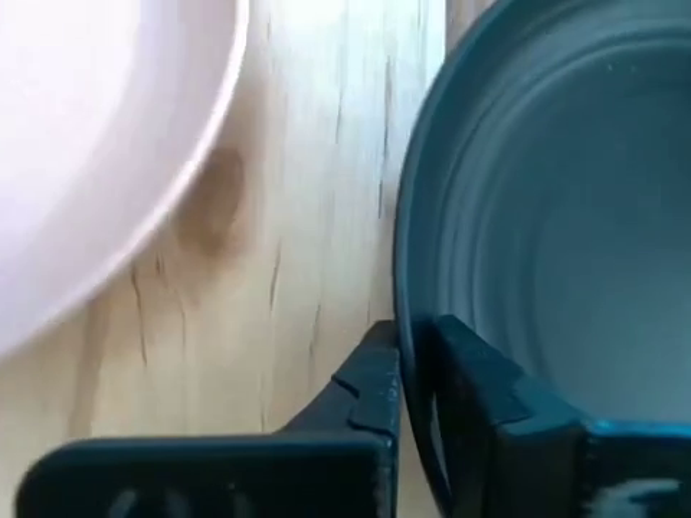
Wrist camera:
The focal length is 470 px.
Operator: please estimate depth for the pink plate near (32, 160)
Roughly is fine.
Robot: 14 cm
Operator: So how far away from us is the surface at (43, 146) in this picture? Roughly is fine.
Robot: 14 cm
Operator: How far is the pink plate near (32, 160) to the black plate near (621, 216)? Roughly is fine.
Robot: 17 cm
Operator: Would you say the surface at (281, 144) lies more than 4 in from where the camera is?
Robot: yes
